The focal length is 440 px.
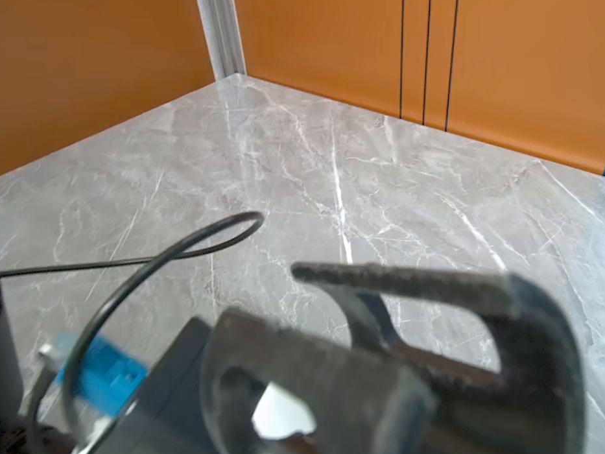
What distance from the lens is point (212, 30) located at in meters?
0.761

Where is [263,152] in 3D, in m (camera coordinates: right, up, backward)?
(-0.043, 0.085, -0.549)

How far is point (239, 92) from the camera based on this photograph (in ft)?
2.304

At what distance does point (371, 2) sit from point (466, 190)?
28.0cm

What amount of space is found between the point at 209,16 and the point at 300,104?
235 millimetres

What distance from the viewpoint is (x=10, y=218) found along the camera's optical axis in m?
0.494

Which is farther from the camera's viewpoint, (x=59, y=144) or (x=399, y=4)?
(x=59, y=144)

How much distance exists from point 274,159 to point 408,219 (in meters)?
0.190

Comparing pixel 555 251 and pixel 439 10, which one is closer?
pixel 555 251

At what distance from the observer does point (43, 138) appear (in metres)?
0.637

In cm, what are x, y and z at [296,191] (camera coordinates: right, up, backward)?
(-0.2, 3.5, -47.4)

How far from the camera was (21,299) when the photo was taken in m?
0.399

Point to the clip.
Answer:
(397, 422)

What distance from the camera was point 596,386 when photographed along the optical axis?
0.853 ft

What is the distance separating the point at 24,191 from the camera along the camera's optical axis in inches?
21.02

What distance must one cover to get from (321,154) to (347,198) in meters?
0.095

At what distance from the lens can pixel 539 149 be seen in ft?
1.652

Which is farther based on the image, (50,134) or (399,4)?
(50,134)
